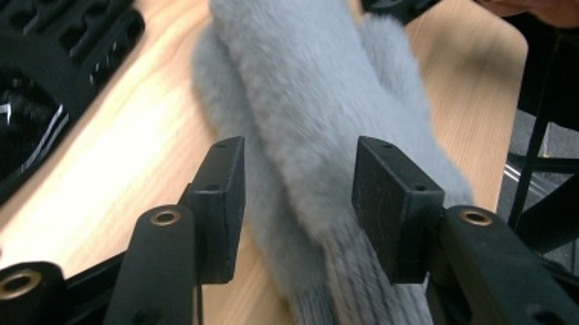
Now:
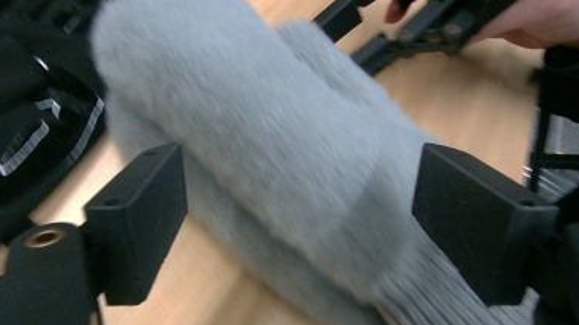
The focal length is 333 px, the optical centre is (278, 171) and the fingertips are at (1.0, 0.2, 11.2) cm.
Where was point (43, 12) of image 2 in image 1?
[1, 12]
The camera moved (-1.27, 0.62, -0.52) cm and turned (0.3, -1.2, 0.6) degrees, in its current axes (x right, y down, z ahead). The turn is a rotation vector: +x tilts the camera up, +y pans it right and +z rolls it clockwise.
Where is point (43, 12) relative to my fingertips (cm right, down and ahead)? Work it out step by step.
Same point in image 1: (1, 12)
Lens distortion: small
Corrected for the turn = (1, 12) rotated by (-0.3, 1.2, -0.6) degrees = (12, 20)
Disparity in x = 12 − 43 = -31 px
Pixels from centre = 12 − 278 = -266 px
Depth = (focal length × move right − pixels from centre × move ahead) ÷ disparity = (333 × (-1.27) − (-266) × (-0.52)) ÷ (-31) = (-422.91 − 138.32) ÷ (-31) = -561.23 ÷ (-31) = 18.1 cm
Right of the camera = (x − centre x) × depth ÷ focal length = (43 − 278) × 18.1 ÷ 333 = -12.8 cm
Down from the camera = (y − centre y) × depth ÷ focal length = (12 − 171) × 18.1 ÷ 333 = -8.6 cm
Offset = (right, down, depth) − fingertips = (-12.8, -8.6, 18.1) − (1.0, 0.2, 11.2) = (-13.8, -8.8, 6.9) cm
If I closed now, would that point be between the fingertips? no
